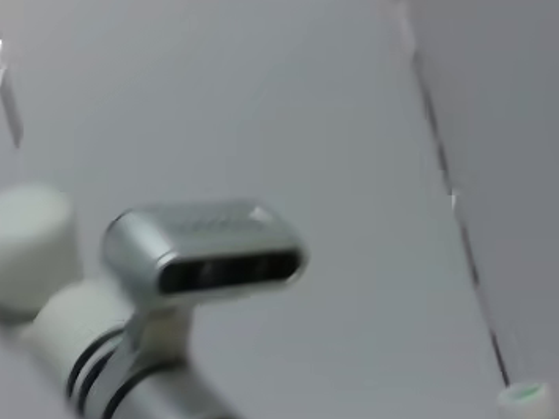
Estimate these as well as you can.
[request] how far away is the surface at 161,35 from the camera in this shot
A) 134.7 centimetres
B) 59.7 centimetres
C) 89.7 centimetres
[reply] C
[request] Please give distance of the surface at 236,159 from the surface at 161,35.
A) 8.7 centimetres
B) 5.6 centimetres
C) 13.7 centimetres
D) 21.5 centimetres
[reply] C
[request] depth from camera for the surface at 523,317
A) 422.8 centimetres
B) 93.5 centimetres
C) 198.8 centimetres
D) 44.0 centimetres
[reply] B
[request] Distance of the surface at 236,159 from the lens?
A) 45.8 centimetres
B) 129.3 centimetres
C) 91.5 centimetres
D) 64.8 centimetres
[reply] C
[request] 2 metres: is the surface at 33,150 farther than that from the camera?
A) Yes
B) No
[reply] B
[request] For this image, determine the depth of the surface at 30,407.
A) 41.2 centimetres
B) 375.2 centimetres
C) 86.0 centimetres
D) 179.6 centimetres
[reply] C
